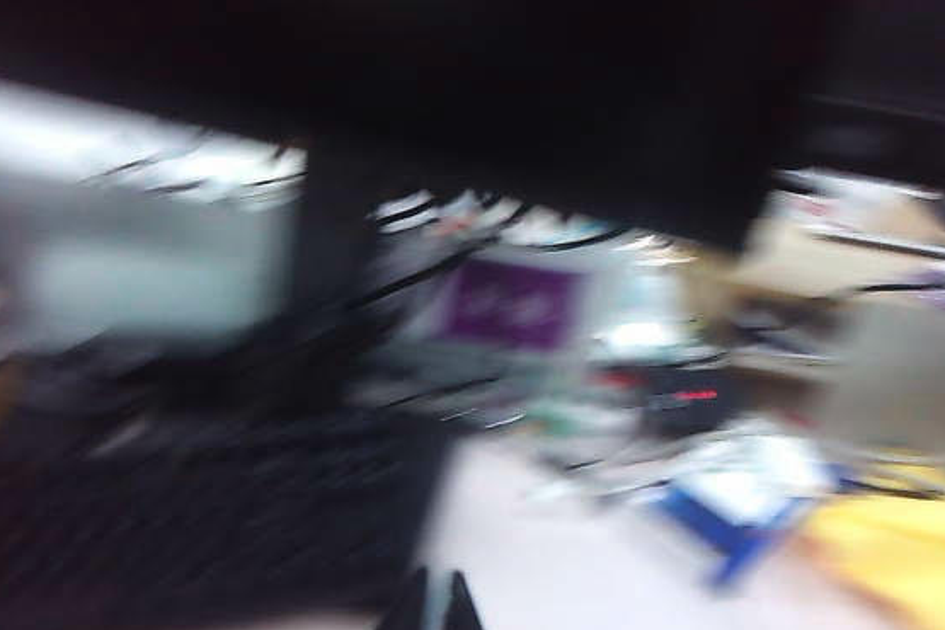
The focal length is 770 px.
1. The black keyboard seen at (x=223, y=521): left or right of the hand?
left
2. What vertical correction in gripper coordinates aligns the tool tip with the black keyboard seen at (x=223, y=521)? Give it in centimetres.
27.9 down
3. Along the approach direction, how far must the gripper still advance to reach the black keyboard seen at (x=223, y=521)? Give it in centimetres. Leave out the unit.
27.1
